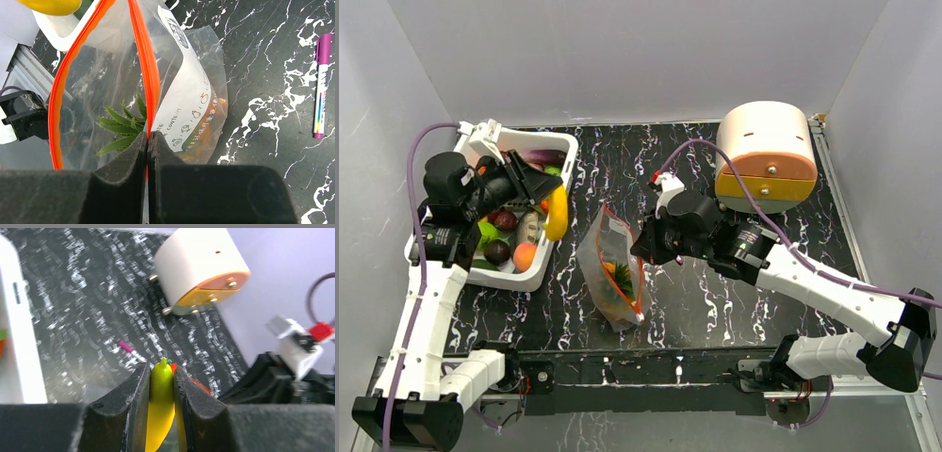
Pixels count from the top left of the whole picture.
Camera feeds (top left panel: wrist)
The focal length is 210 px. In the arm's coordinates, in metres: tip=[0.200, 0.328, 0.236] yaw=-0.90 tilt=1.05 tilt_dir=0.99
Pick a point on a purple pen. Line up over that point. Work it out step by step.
Purple pen: at (321, 85)
Spot straight below the gripper: (216, 132)
Error right in the image ≈ 0.144 m
Error up in the image ≈ 0.063 m
Image right, in the arm's axes = (cos(yaw), sin(yaw)) = (cos(-0.90), sin(-0.90)) = (0.622, -0.783)
Image up, in the arm's axes = (-sin(yaw), cos(yaw)) = (0.783, 0.622)
Move = error right × image right + error up × image up = 0.144 × (0.622, -0.783) + 0.063 × (0.783, 0.622) = (0.139, -0.074) m
New position = tip + move = (0.200, 0.328) + (0.139, -0.074) = (0.339, 0.254) m
Distance to move = √(0.139² + (-0.074)²) = 0.157 m
Lined up before the move (within 0.02 m)? 0.157 ≥ 0.02, so no
